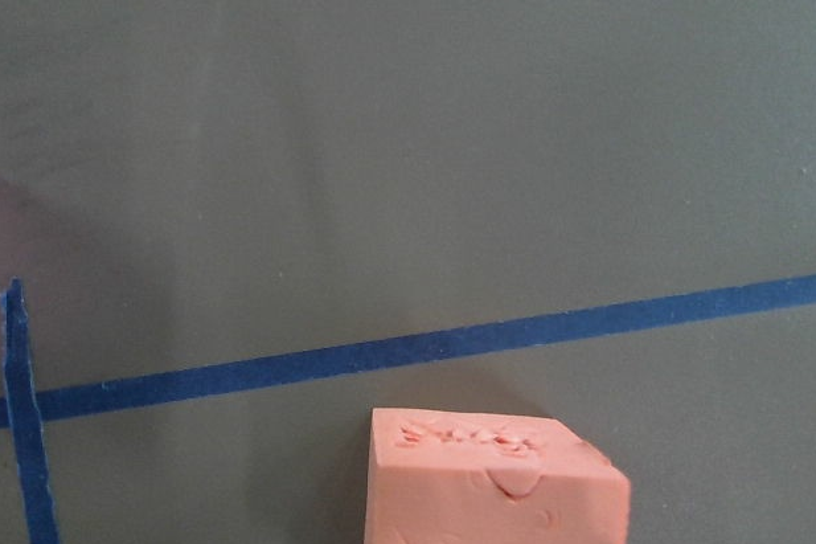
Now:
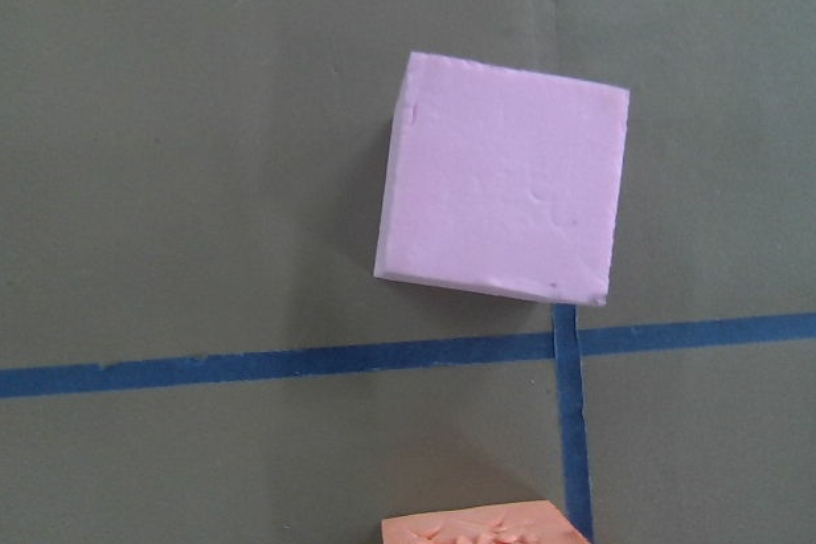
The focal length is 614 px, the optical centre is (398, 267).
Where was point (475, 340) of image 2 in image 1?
out of view
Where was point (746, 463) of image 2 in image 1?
[254, 530]
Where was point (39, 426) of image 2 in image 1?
out of view
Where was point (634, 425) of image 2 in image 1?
[111, 497]
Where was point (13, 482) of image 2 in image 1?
out of view
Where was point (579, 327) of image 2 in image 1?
[36, 390]
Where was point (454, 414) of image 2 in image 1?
out of view
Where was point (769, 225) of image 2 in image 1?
[264, 250]
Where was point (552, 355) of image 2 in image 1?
[4, 424]
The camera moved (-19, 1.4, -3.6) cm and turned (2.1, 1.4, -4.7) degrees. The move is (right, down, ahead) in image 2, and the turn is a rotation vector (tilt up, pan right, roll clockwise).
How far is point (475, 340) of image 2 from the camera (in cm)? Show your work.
Same point in image 1: out of view, so can't triangulate
Depth ≈ 22.3 cm
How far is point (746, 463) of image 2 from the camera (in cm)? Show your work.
Same point in image 1: (254, 530)
Lens distortion: small
Corrected for the turn = (254, 530) rotated by (-2.1, -1.4, 4.7) degrees = (213, 545)
Shift in x = 213 - 746 = -533 px
Pixels from centre = 213 - 398 = -185 px
Depth = (focal length * move right - pixels from centre * move ahead) / shift = (614 * (-19) - (-185) * (-3.6)) / (-533) = (-11666 - 666) / (-533) = -12332 / (-533) = 23.1 cm
